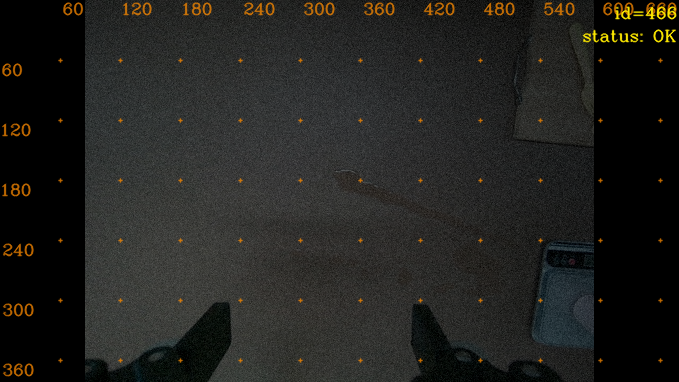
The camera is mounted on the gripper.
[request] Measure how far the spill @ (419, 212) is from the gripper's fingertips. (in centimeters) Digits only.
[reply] 43.6
